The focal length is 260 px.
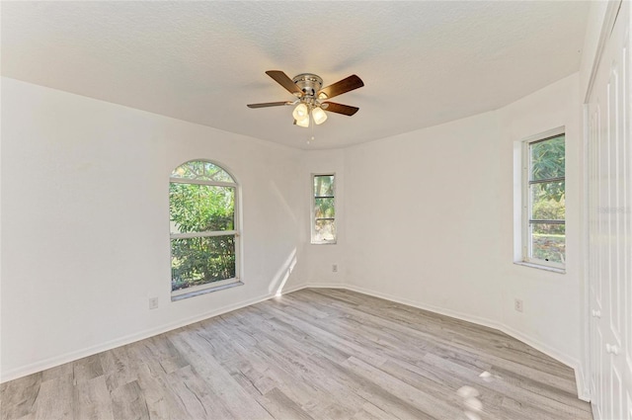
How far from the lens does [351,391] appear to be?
1.99m

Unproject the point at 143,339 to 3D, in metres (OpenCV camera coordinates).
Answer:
(-1.87, 1.40, 2.83)

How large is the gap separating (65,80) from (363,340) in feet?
12.1

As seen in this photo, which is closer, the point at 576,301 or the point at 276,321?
the point at 576,301

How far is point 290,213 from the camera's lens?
452 centimetres

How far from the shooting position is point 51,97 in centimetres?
239

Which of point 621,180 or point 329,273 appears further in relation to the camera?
point 329,273

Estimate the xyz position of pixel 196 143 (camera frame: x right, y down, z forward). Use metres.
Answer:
(-1.54, -0.85, 3.33)

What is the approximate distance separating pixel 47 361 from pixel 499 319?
14.9ft

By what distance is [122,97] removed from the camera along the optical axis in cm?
256

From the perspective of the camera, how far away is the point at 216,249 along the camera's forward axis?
3643mm

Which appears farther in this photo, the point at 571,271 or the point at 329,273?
the point at 329,273

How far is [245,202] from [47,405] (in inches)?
105

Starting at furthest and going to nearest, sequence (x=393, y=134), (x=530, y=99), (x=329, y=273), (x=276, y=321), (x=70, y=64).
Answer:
(x=329, y=273) → (x=393, y=134) → (x=276, y=321) → (x=530, y=99) → (x=70, y=64)

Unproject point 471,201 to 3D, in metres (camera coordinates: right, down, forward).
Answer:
(1.91, -0.11, 3.20)

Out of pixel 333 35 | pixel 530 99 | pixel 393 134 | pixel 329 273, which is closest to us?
pixel 333 35

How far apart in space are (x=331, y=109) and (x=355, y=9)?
0.88m

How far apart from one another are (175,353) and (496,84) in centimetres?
395

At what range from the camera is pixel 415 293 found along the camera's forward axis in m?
3.75

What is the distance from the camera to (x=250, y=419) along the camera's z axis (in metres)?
1.74

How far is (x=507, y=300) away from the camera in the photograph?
2.89 metres

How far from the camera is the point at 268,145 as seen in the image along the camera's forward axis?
4172 millimetres

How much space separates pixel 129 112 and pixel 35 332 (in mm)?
2238
